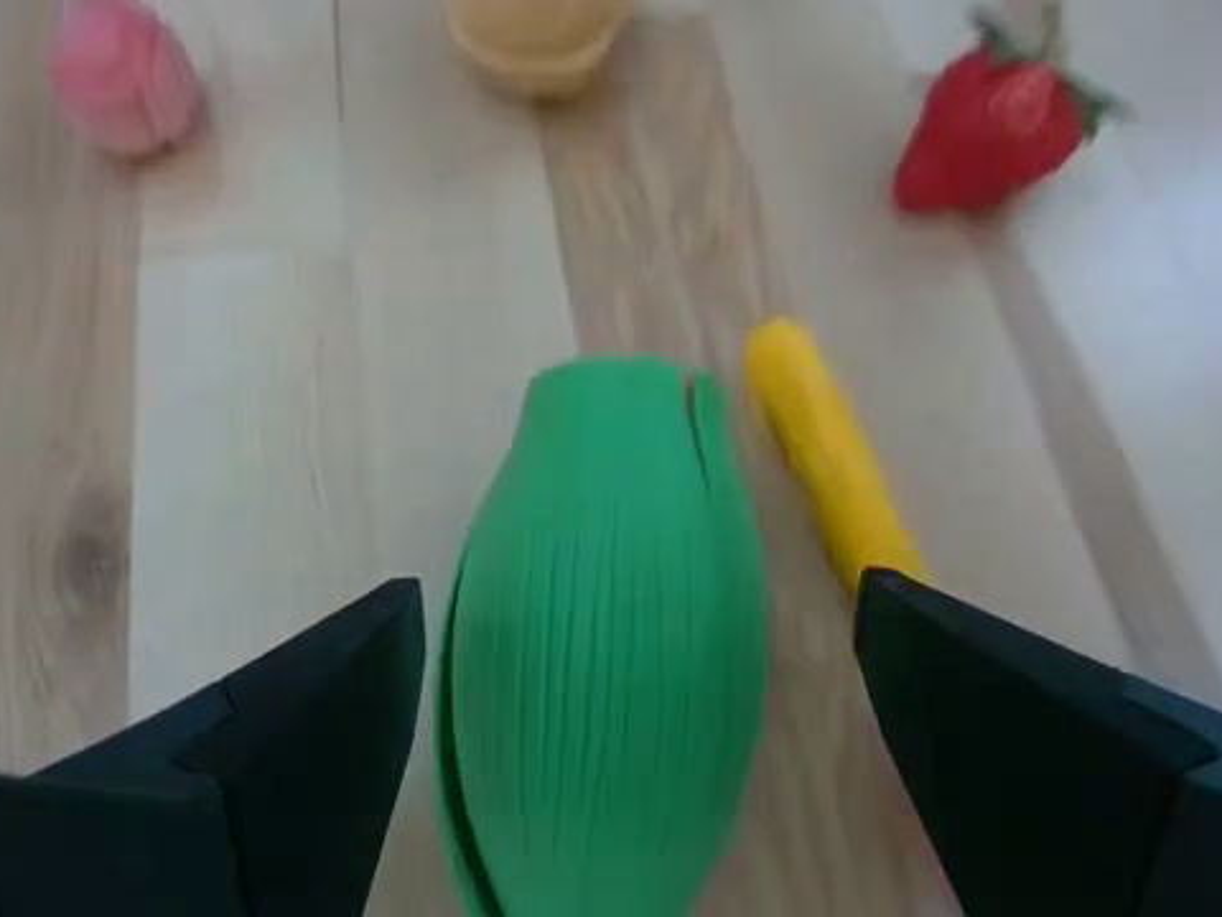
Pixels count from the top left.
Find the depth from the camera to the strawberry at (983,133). About 164 mm
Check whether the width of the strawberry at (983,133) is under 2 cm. No
